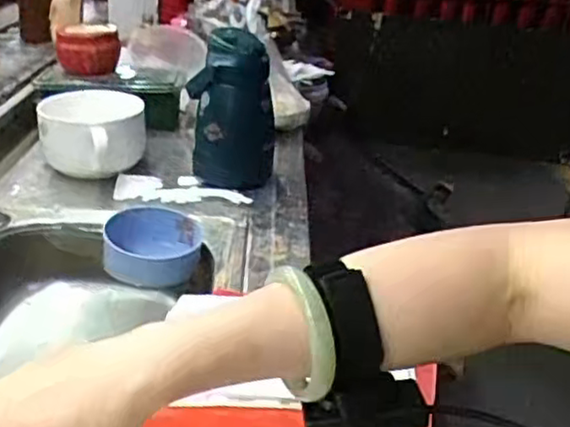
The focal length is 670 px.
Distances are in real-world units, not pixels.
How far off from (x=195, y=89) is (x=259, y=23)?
0.769ft

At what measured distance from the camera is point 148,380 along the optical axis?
1.105ft

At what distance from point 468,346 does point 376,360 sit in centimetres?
5.2

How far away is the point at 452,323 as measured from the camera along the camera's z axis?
0.370 m

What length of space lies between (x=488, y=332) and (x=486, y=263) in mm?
40

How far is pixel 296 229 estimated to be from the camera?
0.830 metres

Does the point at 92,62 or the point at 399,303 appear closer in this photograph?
the point at 399,303

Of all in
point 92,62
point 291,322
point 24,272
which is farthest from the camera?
point 92,62

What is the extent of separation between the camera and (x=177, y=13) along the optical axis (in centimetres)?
163.9

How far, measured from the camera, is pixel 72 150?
34.77 inches

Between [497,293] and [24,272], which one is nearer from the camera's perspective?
[497,293]

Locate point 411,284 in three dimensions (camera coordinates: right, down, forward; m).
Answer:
(0.068, 0.039, 0.368)

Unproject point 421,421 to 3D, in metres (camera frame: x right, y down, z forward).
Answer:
(0.077, 0.117, 0.384)

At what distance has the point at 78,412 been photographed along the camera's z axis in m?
0.337

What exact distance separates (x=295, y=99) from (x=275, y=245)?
414 mm

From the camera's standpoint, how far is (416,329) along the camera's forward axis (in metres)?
0.373

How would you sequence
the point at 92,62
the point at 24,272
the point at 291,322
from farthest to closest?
the point at 92,62, the point at 24,272, the point at 291,322

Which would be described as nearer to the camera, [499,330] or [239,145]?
[499,330]

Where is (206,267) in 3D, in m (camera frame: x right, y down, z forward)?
(-0.091, 0.063, 0.776)

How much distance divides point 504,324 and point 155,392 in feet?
0.625

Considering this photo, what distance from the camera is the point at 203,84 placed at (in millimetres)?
873

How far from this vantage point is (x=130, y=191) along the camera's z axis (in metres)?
0.881

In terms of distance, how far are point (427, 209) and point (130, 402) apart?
2.565m
